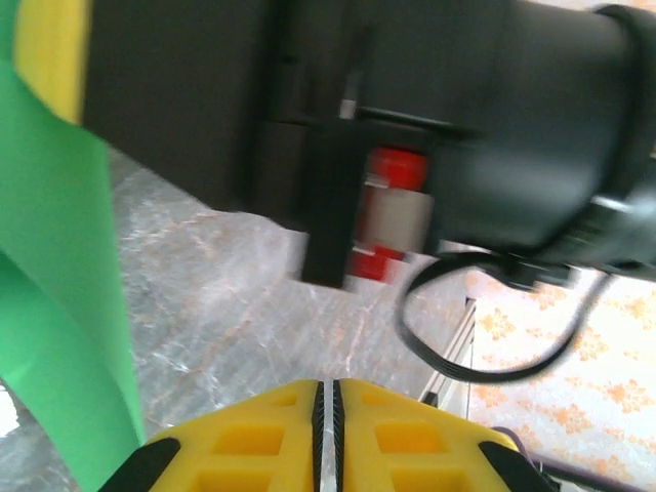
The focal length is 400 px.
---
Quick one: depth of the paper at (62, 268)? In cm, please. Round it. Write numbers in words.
eleven centimetres
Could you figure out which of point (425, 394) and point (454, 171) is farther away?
point (425, 394)
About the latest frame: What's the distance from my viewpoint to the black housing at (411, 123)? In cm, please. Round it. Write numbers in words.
six centimetres
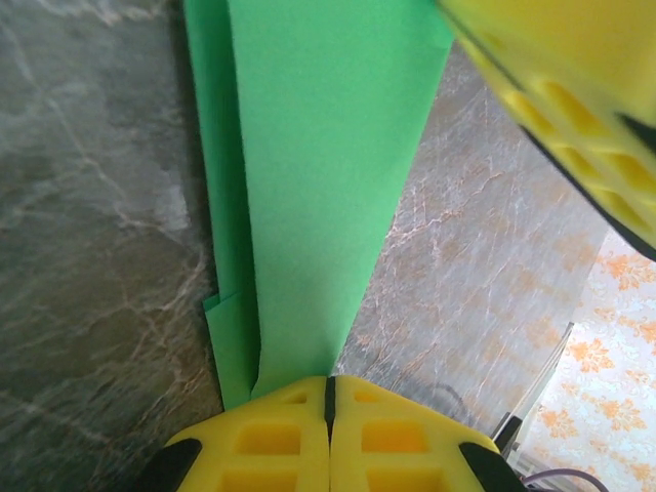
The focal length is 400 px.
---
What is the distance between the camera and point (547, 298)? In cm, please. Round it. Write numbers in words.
thirty-one centimetres
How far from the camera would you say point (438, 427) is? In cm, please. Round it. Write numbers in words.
seven centimetres
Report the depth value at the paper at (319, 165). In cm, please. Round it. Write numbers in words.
six centimetres
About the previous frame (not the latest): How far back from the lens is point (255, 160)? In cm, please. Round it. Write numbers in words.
eight centimetres
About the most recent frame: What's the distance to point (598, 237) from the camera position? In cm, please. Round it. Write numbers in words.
forty centimetres
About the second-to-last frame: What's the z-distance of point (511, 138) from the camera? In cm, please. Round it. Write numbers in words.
seven centimetres
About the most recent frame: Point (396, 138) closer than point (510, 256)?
yep
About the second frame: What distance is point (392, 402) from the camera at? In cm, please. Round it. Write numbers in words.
eight centimetres
